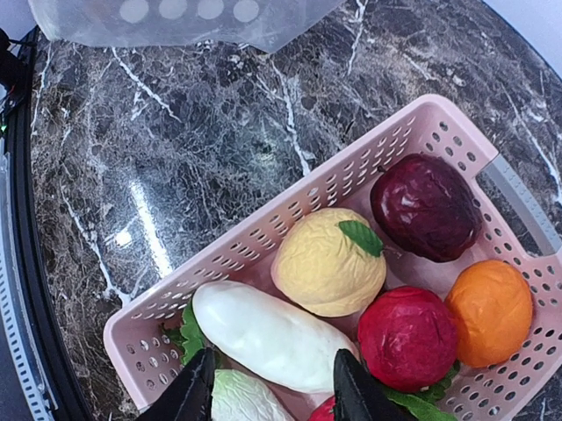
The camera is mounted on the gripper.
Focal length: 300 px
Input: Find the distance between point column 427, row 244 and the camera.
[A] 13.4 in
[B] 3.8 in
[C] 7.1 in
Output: C
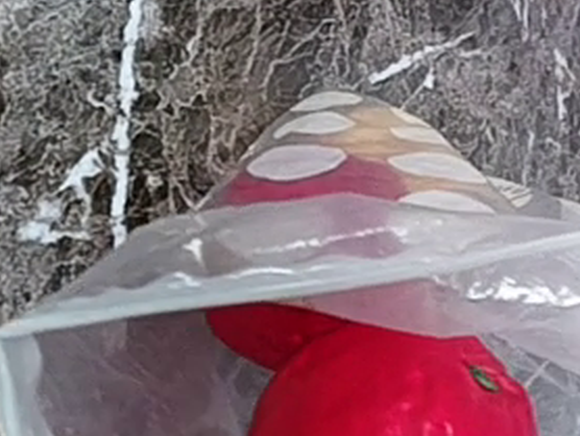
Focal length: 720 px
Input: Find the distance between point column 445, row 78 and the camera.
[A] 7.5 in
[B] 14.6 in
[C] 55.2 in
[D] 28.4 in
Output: B
